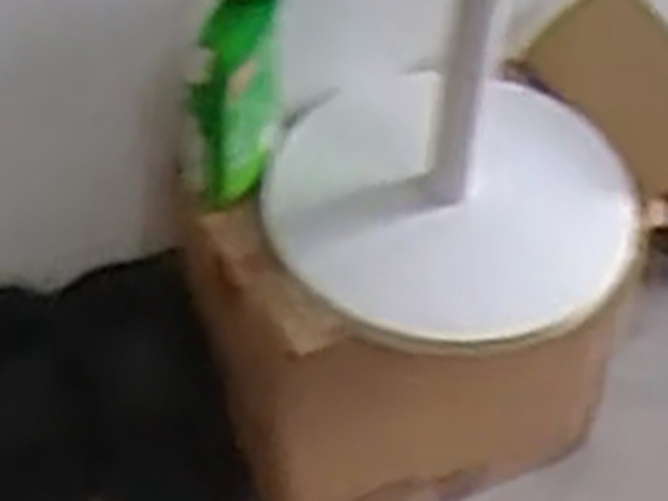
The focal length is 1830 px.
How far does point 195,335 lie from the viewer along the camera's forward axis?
1491 mm

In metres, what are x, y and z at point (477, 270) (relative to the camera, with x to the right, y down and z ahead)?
(0.109, 0.015, 1.395)

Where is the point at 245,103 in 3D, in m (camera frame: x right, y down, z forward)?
(-0.067, -0.111, 1.387)

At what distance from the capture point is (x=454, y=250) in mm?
1415

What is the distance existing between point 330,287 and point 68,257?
227 mm

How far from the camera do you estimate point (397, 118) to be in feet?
5.405

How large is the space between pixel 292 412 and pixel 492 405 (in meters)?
0.155

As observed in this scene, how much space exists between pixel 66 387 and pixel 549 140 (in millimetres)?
455

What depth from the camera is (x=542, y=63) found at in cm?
166.5

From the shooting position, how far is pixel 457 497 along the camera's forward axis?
165.4 centimetres

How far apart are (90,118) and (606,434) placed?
1.998 feet

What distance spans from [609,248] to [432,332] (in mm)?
161

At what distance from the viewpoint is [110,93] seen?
138.8cm

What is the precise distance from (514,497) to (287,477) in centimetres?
28.8

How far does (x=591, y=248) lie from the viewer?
1415 mm

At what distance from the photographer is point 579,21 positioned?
5.243ft

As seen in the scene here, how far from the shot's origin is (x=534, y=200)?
4.725ft

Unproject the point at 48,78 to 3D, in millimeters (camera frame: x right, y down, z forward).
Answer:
(-217, -131, 1390)
